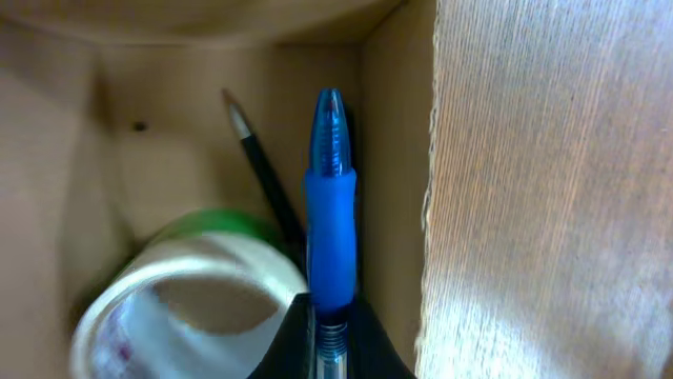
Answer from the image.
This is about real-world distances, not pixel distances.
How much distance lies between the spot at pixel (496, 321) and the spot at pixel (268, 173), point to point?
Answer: 18.4 cm
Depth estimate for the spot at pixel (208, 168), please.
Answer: 18.2 cm
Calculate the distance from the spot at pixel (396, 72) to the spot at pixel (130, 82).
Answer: 13.2 cm
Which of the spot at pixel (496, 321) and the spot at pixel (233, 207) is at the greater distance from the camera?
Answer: the spot at pixel (496, 321)
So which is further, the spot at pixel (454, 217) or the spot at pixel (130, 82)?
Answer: the spot at pixel (454, 217)
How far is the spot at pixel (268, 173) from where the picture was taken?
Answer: 18.4 cm
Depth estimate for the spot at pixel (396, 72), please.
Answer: 11.7 cm
